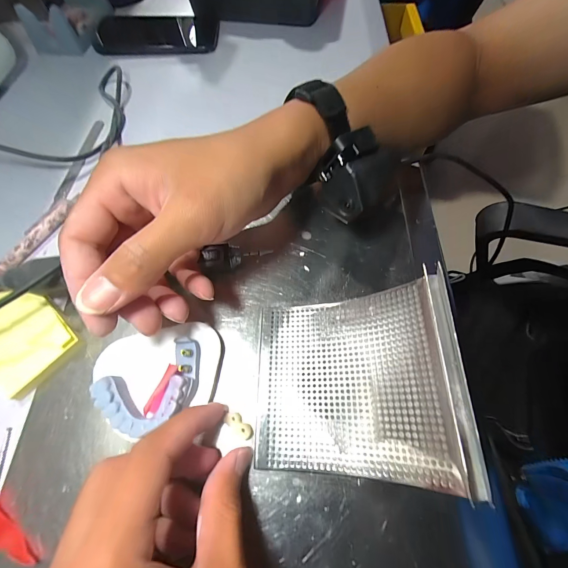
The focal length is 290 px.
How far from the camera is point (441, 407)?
13.2 centimetres

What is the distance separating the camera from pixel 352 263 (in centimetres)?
22.6

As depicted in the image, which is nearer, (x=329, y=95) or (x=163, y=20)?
(x=329, y=95)

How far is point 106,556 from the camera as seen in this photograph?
0.322 ft

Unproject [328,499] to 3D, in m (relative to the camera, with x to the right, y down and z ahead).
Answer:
(0.025, 0.123, 0.163)

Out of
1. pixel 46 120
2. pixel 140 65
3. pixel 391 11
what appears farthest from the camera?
pixel 391 11

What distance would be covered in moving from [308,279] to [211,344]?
0.09 metres

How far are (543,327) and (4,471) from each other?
0.52 meters

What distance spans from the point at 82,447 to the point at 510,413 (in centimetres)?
41.6

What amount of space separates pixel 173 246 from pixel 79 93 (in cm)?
37.9

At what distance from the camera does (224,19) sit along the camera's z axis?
36.5 cm

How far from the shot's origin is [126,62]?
33.6 centimetres

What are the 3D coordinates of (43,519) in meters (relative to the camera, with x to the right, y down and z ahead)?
(-0.135, 0.133, 0.161)

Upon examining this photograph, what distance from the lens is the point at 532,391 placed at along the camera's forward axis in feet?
1.06

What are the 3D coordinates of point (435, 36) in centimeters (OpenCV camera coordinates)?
(12.5, -20.6, 23.7)

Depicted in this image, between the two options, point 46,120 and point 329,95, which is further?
point 46,120

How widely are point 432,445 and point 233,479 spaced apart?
0.10 metres

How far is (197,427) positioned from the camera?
0.485 ft

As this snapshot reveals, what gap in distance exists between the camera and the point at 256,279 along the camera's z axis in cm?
22.1

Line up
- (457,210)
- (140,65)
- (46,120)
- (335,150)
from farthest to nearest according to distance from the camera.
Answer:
(457,210) > (46,120) > (140,65) > (335,150)

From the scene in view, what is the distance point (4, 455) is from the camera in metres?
0.17

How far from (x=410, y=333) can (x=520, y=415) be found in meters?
0.29

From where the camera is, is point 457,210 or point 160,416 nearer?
point 160,416
